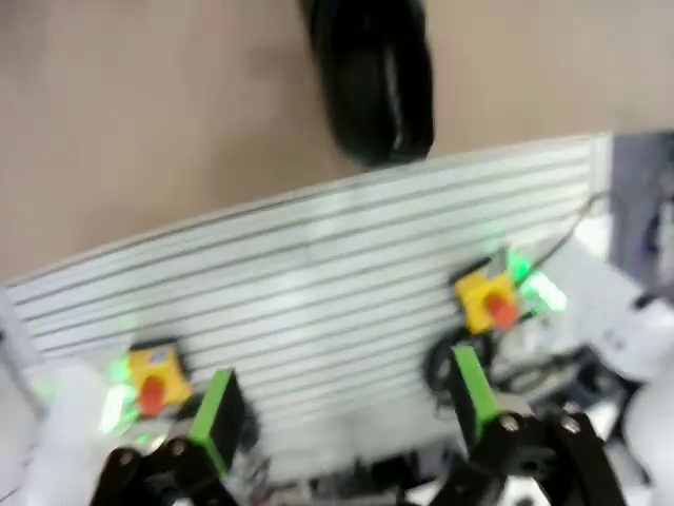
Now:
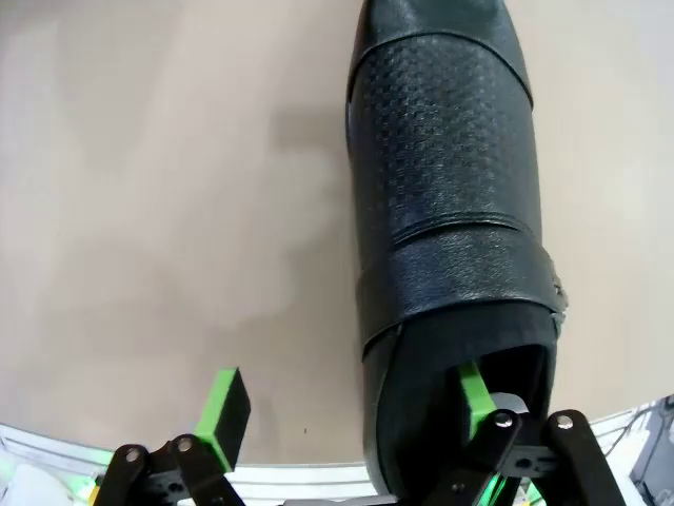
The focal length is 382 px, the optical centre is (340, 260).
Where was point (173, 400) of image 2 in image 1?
[192, 159]
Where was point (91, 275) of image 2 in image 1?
[127, 85]
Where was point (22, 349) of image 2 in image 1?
[70, 171]
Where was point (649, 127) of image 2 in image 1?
out of view
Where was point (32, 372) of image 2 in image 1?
[78, 188]
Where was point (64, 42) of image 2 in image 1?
out of view
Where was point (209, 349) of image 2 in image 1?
[214, 108]
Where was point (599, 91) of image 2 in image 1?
out of view
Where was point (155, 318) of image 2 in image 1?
[175, 98]
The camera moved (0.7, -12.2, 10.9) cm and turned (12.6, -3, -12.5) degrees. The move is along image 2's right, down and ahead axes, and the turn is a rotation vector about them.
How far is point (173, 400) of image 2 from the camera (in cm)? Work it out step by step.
Same point in image 1: (192, 159)
Lens distortion: too large to triangulate
Estimated depth ~ 19.9 cm
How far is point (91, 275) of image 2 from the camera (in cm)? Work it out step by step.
Same point in image 1: (127, 85)
Lens distortion: too large to triangulate
Estimated depth ~ 17.6 cm
